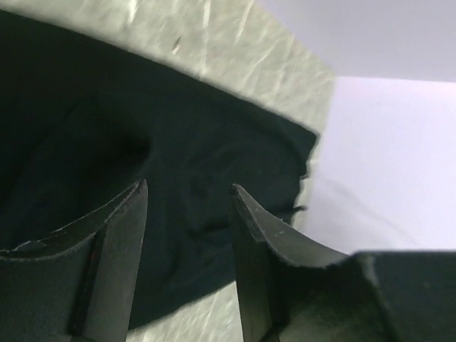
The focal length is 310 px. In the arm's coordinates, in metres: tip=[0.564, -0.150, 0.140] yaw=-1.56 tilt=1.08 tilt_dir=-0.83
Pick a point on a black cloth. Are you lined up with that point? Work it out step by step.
Black cloth: pixel (60, 116)
Spot straight below the gripper: (63, 154)
Offset right in the image ≈ 0.001 m
Offset up in the image ≈ 0.025 m
Image right, in the arm's axes = (cos(yaw), sin(yaw)) = (cos(-1.56), sin(-1.56)) = (0.011, -1.000)
Image up, in the arm's axes = (-sin(yaw), cos(yaw)) = (1.000, 0.011)
Move = offset right × image right + offset up × image up = 0.001 × (0.011, -1.000) + 0.025 × (1.000, 0.011) = (0.025, -0.001) m
New position = tip + move = (0.564, -0.150) + (0.025, -0.001) = (0.589, -0.151) m
Distance to move = √(0.025² + (-0.001)²) = 0.025 m
Lined up (within 0.02 m)? 0.025 ≥ 0.02, so no
